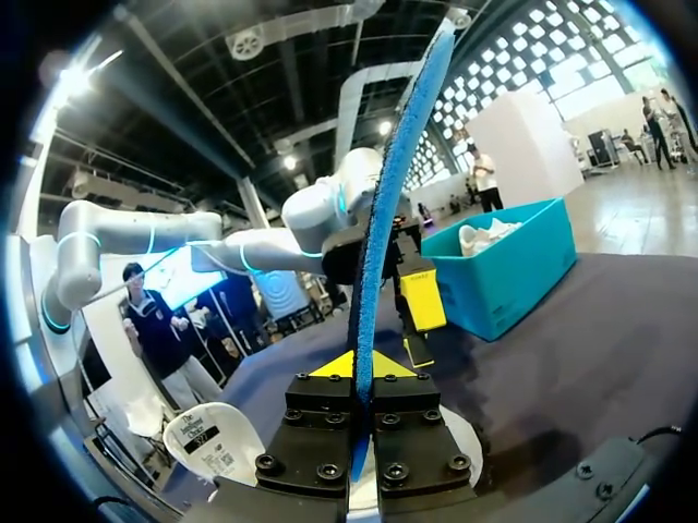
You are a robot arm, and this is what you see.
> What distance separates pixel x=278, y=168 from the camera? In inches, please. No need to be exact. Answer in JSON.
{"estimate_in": 236}
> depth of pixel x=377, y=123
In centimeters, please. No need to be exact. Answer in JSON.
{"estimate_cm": 633}
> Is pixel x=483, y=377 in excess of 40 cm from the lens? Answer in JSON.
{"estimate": false}
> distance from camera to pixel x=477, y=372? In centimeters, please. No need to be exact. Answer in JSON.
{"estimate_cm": 26}
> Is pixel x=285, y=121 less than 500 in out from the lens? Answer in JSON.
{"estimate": true}
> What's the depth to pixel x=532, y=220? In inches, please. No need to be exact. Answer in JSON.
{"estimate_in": 12}
